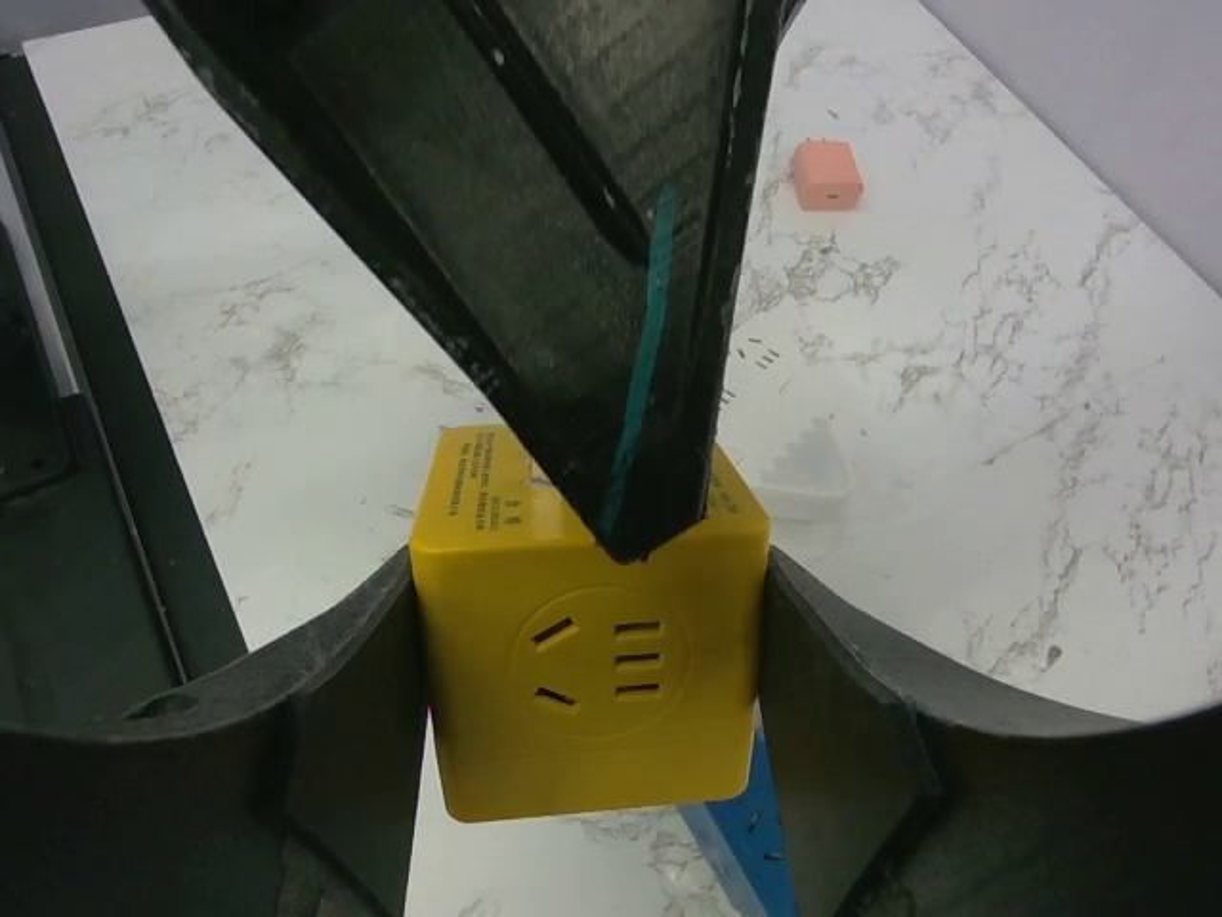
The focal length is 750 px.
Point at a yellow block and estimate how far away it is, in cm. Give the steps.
Position in the image: (592, 679)
Endpoints: (424, 623), (757, 623)
Apparent size = 757 - 424 = 333 px
Actual size ≈ 5.5 cm
Distance = focal length × actual size / apparent size = 750 × 5.5 / 333 = 12.4 cm
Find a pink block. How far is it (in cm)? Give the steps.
Position in the image: (825, 167)
Endpoints: (826, 140), (826, 209)
Apparent size = 209 - 140 = 69 px
Actual size ≈ 5.0 cm
Distance = focal length × actual size / apparent size = 750 × 5.0 / 69 = 54.3 cm
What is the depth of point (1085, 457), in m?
0.482
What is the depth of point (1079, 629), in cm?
42.9
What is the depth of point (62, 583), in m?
0.373
